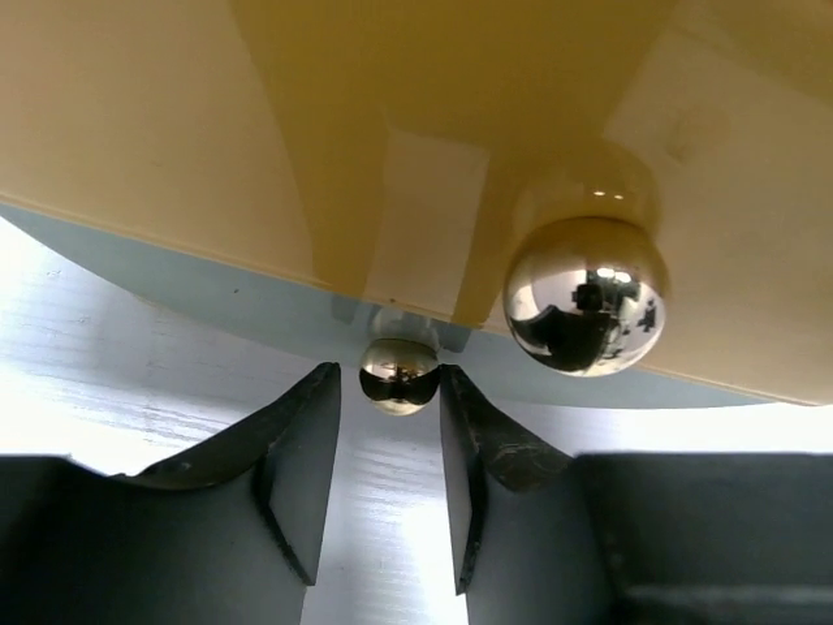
<question>left or right of the gripper, the bigger knob at pixel (586, 294)? Tell me briefly.</question>
<answer>Confirmed: right.</answer>
<question>How much left-right adjustment before the fingers are lined up with the small shiny knob at pixel (398, 375) (m)? Tell me briefly.</question>
<answer>Probably 0.003 meters to the right.</answer>
